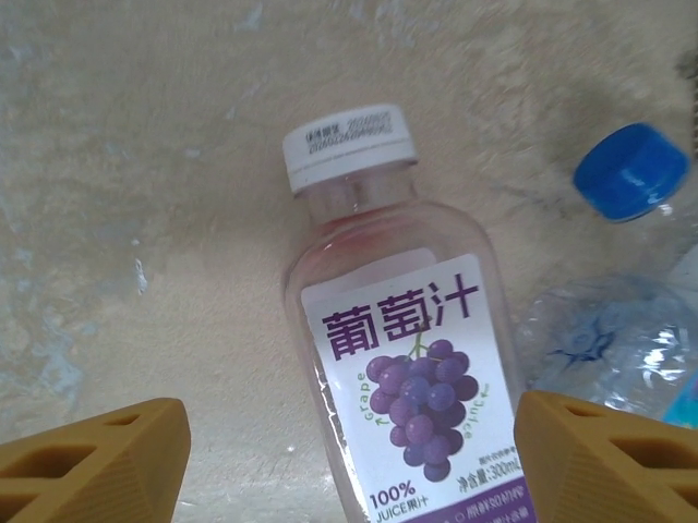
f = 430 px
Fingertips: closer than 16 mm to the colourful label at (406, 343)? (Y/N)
N
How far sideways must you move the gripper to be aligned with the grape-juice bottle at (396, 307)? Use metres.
That's 0.014 m right.
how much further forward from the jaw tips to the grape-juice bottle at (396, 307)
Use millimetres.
The grape-juice bottle at (396, 307): 34 mm.
